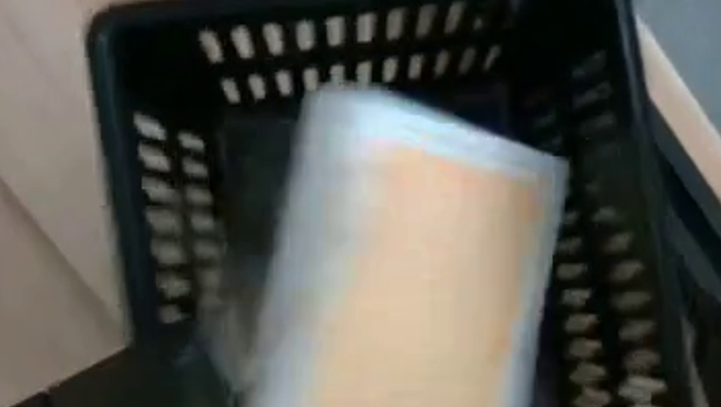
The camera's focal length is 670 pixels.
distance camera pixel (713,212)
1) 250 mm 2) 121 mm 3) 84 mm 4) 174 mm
4

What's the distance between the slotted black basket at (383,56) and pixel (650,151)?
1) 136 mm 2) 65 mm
2

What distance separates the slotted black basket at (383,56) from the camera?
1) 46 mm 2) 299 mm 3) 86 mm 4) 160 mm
4

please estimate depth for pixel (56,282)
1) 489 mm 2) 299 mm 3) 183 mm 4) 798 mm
3

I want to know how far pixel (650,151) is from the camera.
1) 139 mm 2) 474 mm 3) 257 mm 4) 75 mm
1

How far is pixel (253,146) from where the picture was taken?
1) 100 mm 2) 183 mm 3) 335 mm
2

